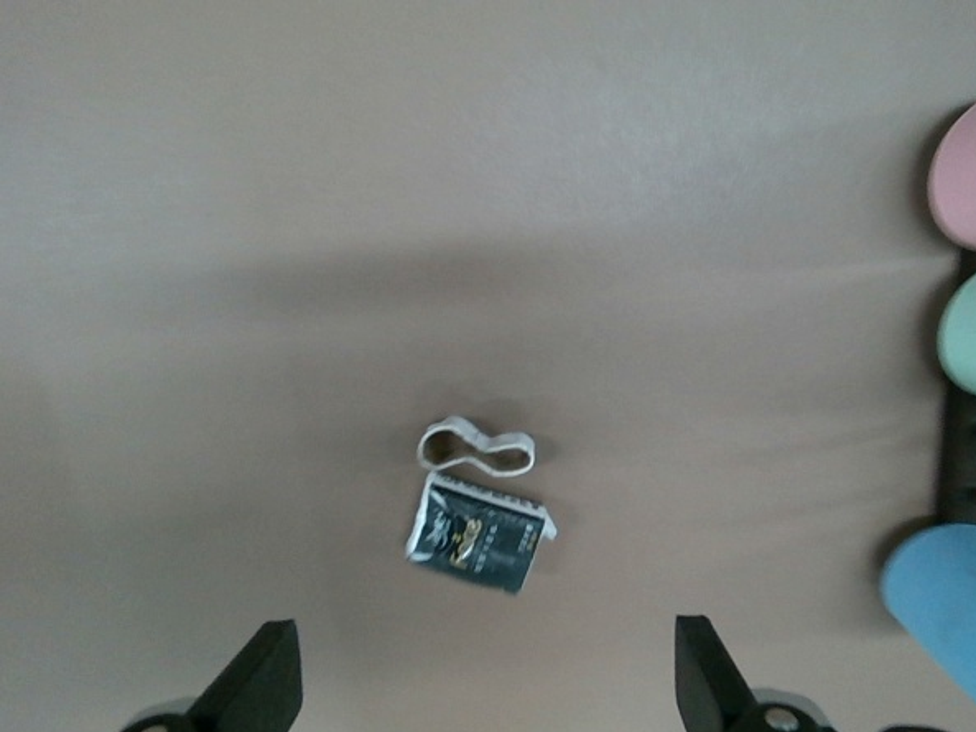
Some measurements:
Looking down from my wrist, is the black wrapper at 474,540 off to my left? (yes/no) yes
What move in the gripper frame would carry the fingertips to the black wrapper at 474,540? 0.8 inches left, 1.9 inches down, 8.2 inches forward
